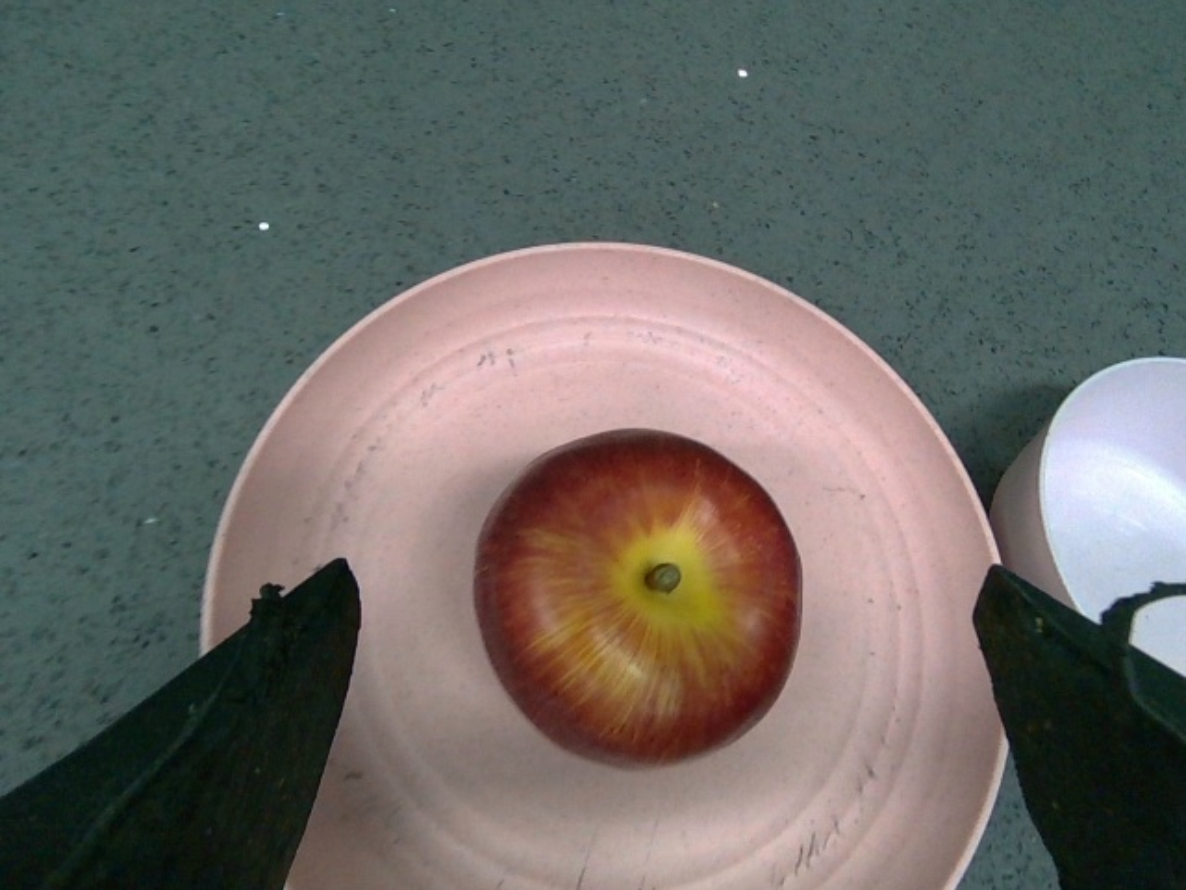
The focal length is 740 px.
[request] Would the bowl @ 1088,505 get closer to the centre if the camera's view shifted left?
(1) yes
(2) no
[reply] 2
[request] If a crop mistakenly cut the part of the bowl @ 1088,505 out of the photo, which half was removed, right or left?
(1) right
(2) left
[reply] 1
